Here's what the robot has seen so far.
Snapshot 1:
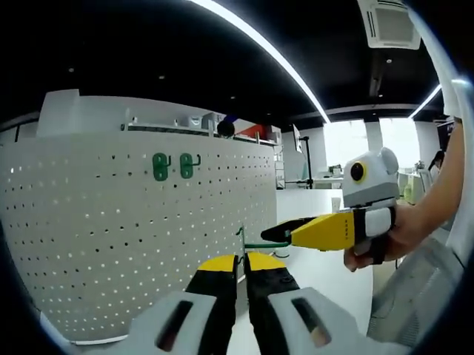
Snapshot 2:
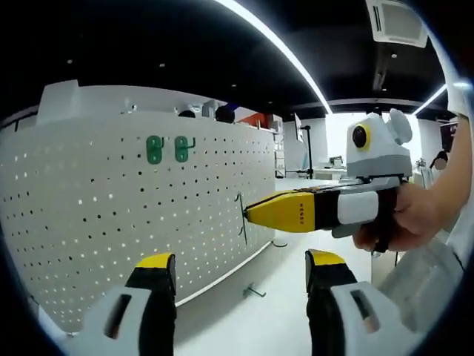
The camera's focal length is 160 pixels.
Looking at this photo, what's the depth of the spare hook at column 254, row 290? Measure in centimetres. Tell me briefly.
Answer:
Roughly 29.1 cm.
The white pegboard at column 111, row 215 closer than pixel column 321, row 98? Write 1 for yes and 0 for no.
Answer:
1
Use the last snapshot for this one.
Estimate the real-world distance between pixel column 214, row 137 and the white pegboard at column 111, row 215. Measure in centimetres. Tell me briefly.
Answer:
Just about 23.6 cm.
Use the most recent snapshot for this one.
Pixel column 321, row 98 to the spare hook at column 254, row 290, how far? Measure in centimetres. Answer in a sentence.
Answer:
I get 455.3 cm.
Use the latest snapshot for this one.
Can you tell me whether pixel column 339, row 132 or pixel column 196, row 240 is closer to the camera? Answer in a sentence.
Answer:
Pretty sure it's pixel column 196, row 240.
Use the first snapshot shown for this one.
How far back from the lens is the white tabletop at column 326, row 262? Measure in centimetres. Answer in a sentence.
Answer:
The depth is 39.1 cm.
